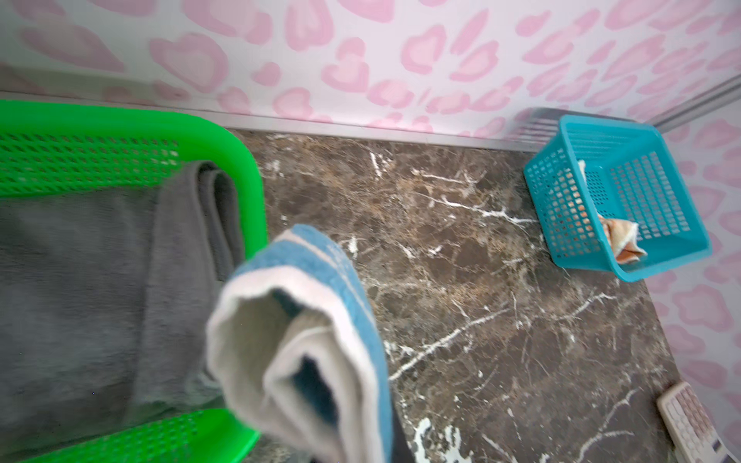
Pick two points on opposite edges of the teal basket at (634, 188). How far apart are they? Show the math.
True size ≈ 26.4 cm
Edge pixels: (584, 116), (641, 279)
Apparent size = √((641 − 584)² + (279 − 116)²) = 173 px
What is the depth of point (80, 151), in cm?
21.7
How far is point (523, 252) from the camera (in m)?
0.466
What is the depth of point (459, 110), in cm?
44.4
